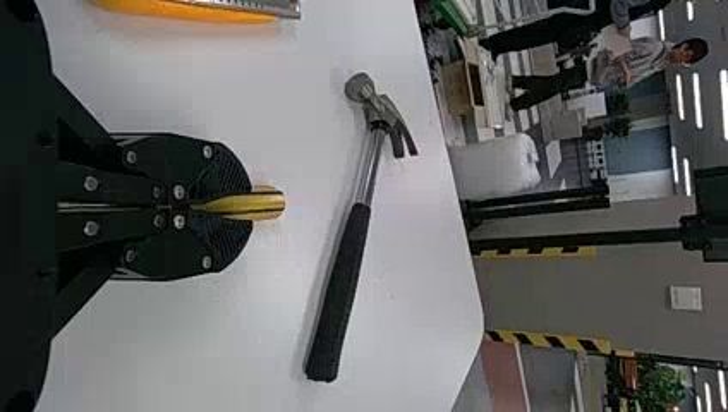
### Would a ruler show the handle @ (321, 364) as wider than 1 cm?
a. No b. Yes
b

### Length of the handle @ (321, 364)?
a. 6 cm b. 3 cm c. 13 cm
c

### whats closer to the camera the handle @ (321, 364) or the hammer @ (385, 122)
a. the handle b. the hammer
a

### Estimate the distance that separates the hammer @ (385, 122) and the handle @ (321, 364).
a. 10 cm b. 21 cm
b

